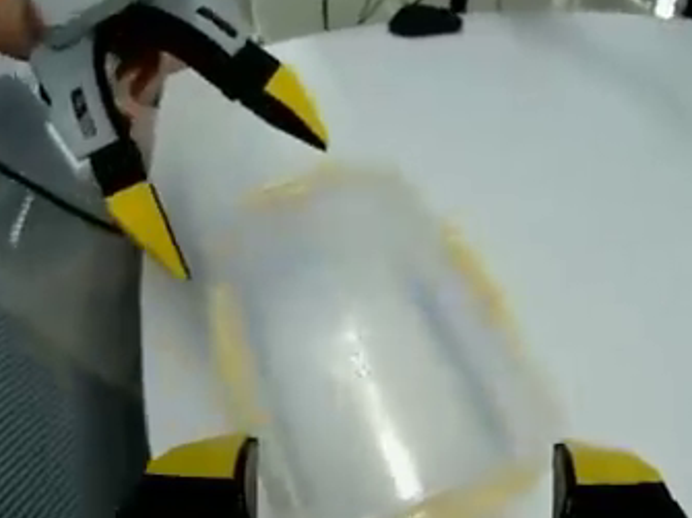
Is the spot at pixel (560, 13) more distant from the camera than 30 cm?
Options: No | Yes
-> Yes
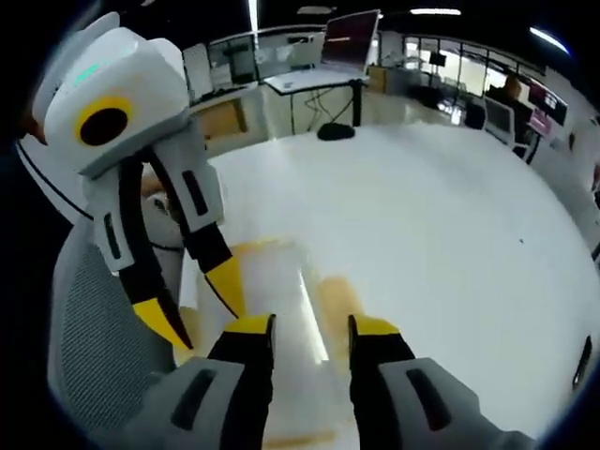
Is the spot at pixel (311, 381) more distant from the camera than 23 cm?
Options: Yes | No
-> No
